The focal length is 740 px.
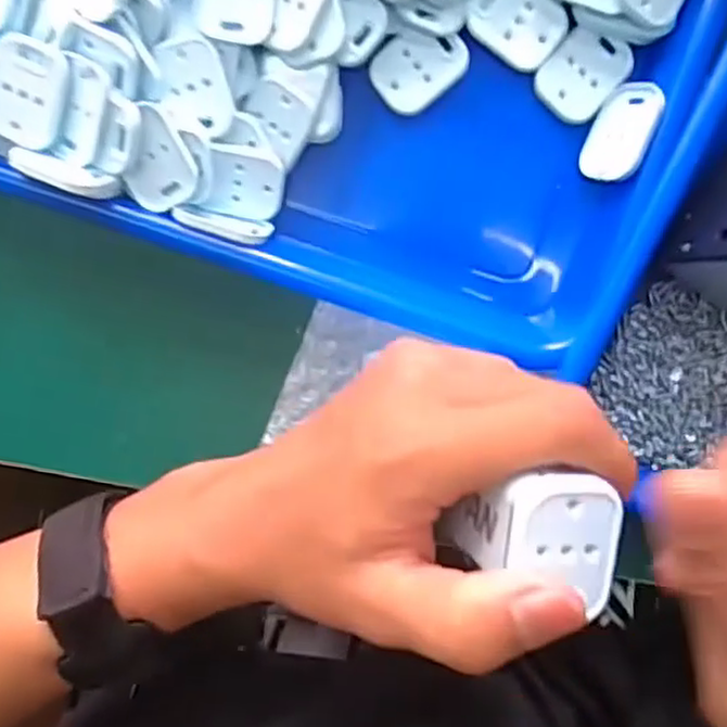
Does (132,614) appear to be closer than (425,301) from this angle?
Yes

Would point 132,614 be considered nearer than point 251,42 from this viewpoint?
Yes

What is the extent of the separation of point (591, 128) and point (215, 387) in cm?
26.2

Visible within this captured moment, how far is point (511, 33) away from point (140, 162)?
0.161 m

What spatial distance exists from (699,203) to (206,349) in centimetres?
28.1

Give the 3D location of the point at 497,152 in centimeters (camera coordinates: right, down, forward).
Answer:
(5.8, -9.2, 32.4)

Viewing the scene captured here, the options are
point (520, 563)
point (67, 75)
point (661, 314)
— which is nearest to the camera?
point (520, 563)

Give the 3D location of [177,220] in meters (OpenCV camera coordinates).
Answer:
(-0.077, -0.059, 0.306)

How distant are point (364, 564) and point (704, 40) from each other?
24.2cm

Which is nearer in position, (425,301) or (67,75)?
(67,75)

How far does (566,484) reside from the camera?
0.191 metres

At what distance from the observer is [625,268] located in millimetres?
302

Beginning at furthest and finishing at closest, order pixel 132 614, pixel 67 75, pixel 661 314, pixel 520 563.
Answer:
1. pixel 661 314
2. pixel 67 75
3. pixel 132 614
4. pixel 520 563

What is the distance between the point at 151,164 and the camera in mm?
301

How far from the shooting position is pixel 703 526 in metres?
0.162

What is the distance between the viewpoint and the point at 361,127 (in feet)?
1.061

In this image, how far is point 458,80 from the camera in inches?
12.45

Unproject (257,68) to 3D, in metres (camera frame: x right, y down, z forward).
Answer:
(-0.044, -0.121, 0.306)

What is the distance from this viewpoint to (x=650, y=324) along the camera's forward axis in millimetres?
324

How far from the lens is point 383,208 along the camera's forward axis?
1.099 ft

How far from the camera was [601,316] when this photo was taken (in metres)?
0.306

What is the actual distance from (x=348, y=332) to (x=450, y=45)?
129 mm

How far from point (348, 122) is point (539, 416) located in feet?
0.591
